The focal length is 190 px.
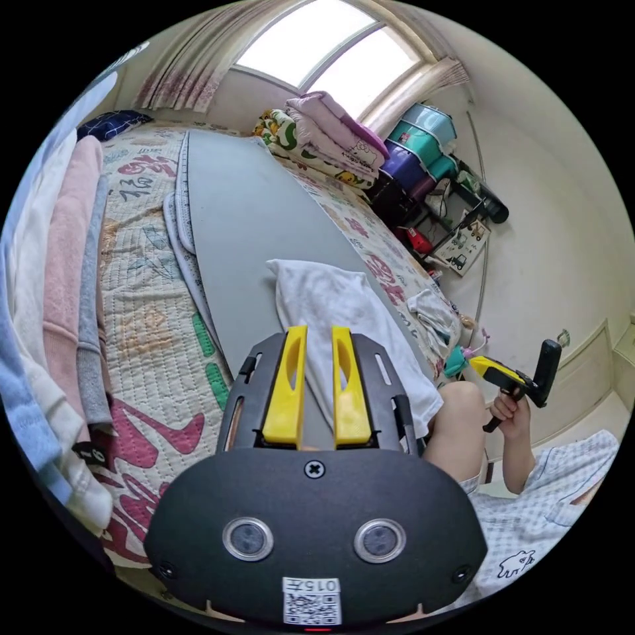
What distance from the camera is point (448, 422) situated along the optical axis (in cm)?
43.3

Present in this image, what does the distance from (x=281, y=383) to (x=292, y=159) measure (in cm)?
148.4

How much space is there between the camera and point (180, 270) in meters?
0.241

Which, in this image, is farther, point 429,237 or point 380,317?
point 429,237

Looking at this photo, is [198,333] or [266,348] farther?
[198,333]

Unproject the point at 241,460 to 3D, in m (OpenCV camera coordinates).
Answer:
(-0.024, 0.043, 0.046)

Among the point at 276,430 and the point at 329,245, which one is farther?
the point at 329,245

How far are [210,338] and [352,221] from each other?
34.92 inches

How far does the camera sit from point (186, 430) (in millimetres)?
149

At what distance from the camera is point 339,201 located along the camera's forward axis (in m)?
0.960

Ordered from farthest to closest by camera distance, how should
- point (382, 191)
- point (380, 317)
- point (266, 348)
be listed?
point (382, 191)
point (380, 317)
point (266, 348)

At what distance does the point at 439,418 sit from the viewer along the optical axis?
0.468m

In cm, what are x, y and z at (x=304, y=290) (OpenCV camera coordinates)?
(-2.2, -5.6, 30.3)

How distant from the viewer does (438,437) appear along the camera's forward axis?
42.3 cm

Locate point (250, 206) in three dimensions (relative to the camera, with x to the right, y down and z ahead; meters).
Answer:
(-0.172, -0.296, 0.398)

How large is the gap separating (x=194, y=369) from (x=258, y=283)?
0.542ft

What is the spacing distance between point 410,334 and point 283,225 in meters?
0.469

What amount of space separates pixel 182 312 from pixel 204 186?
1.227 feet

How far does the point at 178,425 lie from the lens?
0.146 m

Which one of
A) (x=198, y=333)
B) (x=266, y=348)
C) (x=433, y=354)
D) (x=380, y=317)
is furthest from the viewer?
(x=433, y=354)

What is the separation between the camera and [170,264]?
0.238 meters

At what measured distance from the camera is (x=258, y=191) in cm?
47.3

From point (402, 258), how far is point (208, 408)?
1.202 meters
